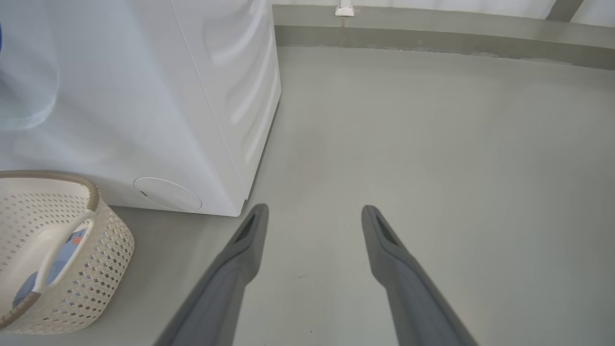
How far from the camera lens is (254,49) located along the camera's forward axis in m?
0.411

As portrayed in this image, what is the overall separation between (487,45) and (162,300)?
43.77 inches

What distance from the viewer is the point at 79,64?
0.202 meters

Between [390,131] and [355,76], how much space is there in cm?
25.5

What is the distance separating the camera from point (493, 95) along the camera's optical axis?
2.076 ft

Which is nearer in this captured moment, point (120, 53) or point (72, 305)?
point (120, 53)

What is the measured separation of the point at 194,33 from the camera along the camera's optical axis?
239 mm

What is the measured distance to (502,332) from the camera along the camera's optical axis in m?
0.302

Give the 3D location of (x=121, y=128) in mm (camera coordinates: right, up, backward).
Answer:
(-211, 51, -263)

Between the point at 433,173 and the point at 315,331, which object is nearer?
the point at 315,331

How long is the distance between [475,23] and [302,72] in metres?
0.650

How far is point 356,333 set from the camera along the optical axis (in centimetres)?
31.4

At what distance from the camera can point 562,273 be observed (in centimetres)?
34.2

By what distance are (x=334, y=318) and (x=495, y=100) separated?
685mm

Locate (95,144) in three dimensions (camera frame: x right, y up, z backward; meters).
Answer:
(-0.269, 0.036, -0.292)

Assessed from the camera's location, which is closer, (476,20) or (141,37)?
(141,37)

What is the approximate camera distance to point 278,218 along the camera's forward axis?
42.8 centimetres

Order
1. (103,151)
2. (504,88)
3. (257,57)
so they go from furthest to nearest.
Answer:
(504,88)
(257,57)
(103,151)

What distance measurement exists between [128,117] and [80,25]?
0.308 feet

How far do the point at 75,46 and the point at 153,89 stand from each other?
0.220 feet

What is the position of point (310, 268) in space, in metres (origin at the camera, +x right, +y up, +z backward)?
(0.007, -0.152, -0.371)

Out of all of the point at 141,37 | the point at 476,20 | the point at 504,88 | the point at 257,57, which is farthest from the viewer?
the point at 476,20

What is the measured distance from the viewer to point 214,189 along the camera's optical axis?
347 mm
